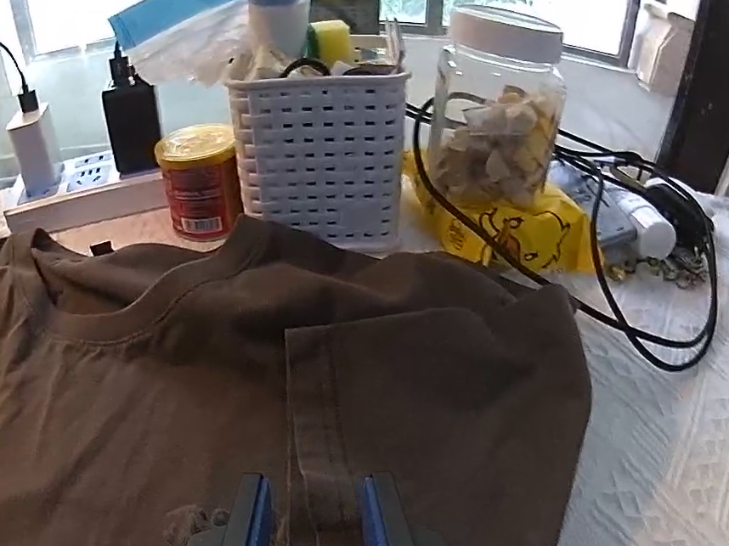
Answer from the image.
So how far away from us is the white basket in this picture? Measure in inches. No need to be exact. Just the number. 10
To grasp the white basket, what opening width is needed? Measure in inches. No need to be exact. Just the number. 4
